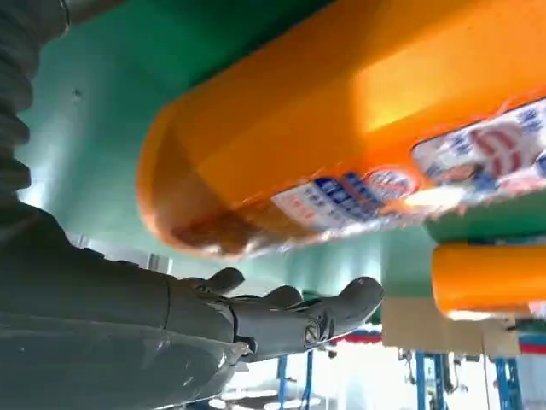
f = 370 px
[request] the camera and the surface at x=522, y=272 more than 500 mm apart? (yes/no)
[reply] No
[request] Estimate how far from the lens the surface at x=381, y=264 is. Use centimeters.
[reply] 50.7 cm, roughly.
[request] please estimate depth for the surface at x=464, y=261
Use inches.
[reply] The camera is 13.7 in from the surface at x=464, y=261.
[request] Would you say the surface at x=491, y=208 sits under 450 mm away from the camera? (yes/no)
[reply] Yes
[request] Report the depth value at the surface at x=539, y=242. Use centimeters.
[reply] I'd say 32.1 cm.
